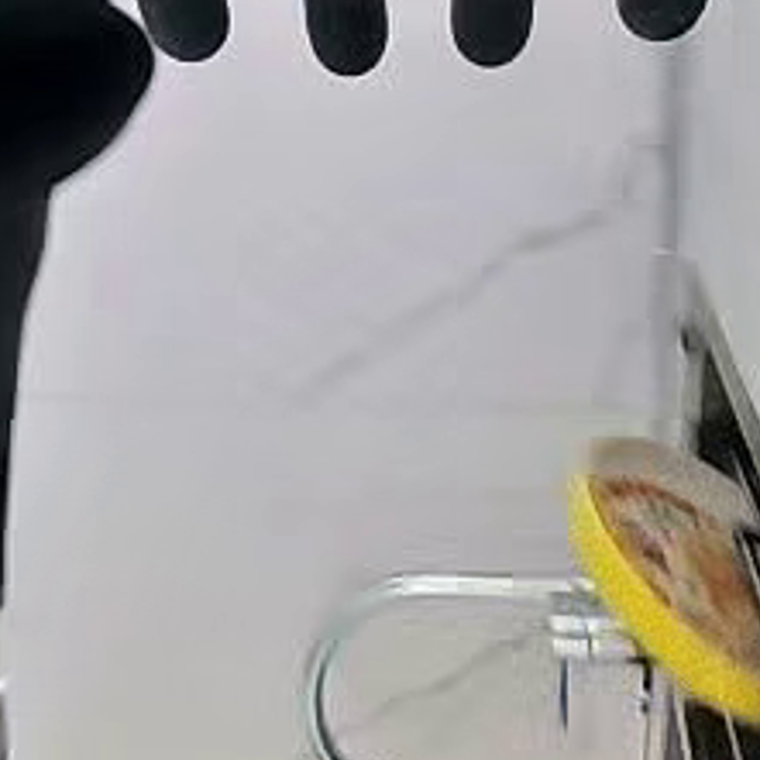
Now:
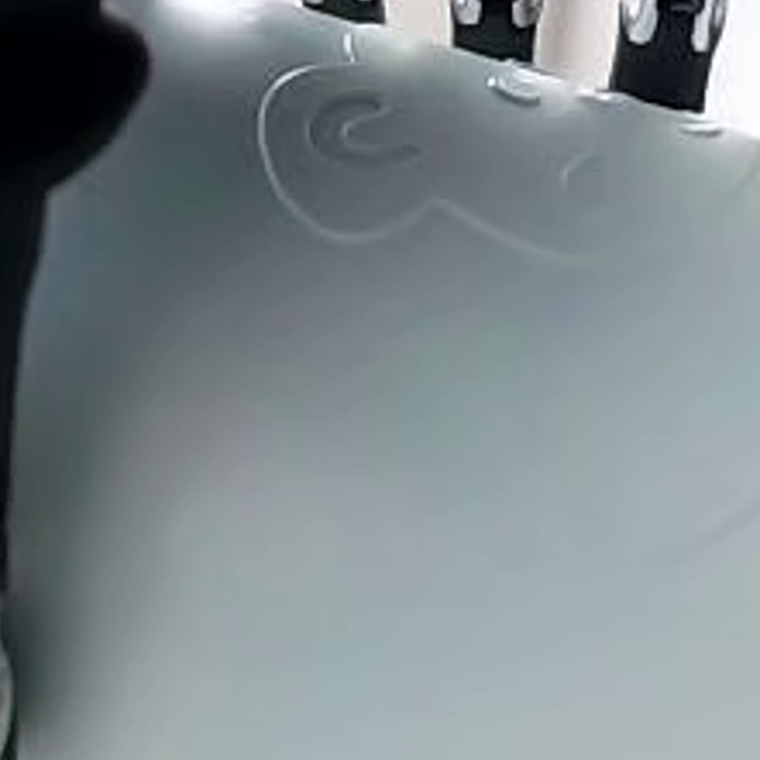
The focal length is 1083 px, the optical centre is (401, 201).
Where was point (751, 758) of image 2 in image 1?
out of view
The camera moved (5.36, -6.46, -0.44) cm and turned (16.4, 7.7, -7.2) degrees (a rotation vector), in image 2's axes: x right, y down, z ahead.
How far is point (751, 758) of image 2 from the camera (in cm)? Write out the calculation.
In image 1: out of view, so can't triangulate
Depth ≈ 9.7 cm
